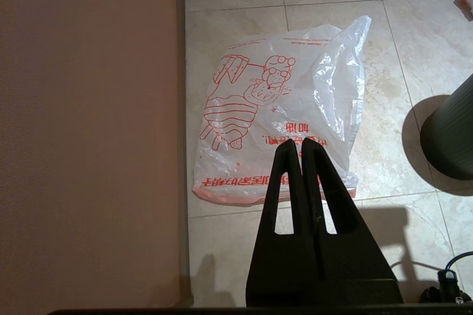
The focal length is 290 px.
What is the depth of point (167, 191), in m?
0.598
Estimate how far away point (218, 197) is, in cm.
69.1
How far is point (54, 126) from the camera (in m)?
0.280
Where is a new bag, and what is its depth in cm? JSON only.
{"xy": [277, 113], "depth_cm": 61.6}
